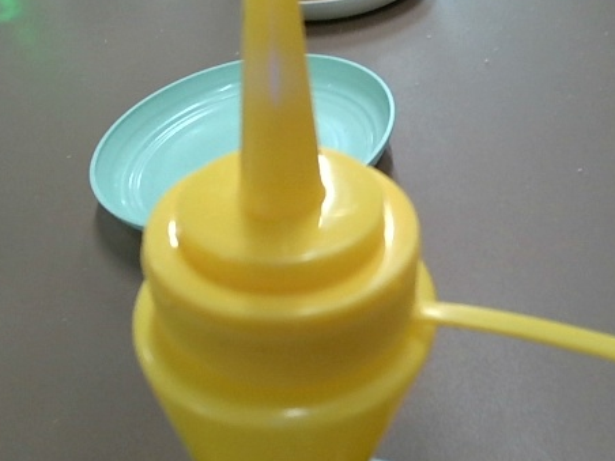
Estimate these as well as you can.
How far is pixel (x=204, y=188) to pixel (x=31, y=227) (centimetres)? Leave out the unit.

32.4

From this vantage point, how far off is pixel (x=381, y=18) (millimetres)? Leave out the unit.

500

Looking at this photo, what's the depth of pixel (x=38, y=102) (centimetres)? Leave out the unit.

49.5

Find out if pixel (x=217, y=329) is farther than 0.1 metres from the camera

No

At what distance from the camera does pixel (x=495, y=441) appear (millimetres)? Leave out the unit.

193

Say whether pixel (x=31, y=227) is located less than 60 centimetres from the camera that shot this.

Yes

